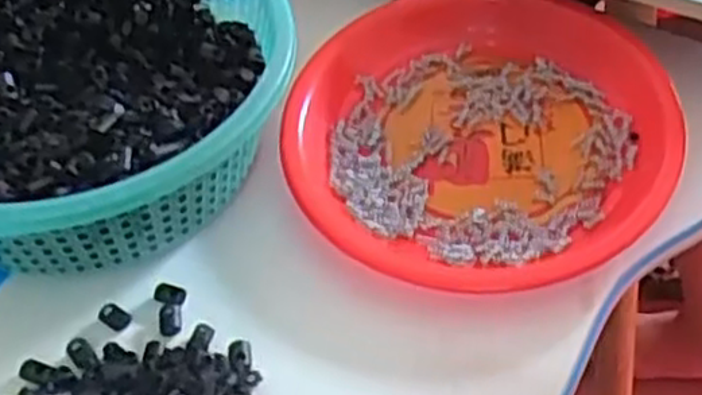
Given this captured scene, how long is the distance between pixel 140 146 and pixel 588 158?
25.1 cm

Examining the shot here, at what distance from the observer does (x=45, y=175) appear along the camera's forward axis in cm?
49.9

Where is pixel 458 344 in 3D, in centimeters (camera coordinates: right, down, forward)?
(5.5, 7.4, 47.3)

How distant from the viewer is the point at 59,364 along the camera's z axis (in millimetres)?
496

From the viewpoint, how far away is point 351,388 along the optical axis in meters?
0.472

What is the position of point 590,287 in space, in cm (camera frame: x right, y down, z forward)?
(12.4, 4.7, 47.4)

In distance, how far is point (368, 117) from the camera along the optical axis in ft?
1.913

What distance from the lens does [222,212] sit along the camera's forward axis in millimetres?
542

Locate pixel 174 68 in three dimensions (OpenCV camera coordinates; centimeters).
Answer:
(-10.6, -8.0, 58.4)

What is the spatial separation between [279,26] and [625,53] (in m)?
0.216

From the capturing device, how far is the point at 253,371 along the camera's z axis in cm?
47.8

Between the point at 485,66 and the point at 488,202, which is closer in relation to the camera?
the point at 488,202

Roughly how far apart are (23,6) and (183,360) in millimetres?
261

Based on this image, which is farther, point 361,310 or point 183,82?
point 183,82

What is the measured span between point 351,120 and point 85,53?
0.171m

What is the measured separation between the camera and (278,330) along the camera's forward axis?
492 mm

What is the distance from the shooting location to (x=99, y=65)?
60.4 cm

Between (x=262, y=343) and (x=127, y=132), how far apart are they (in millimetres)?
127

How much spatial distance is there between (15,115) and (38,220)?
5.31 inches

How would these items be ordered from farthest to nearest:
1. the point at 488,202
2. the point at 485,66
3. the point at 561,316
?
the point at 485,66
the point at 488,202
the point at 561,316

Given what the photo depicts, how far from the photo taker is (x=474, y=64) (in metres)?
0.605

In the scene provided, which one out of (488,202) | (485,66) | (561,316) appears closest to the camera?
(561,316)

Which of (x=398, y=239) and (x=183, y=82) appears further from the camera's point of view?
(x=183, y=82)
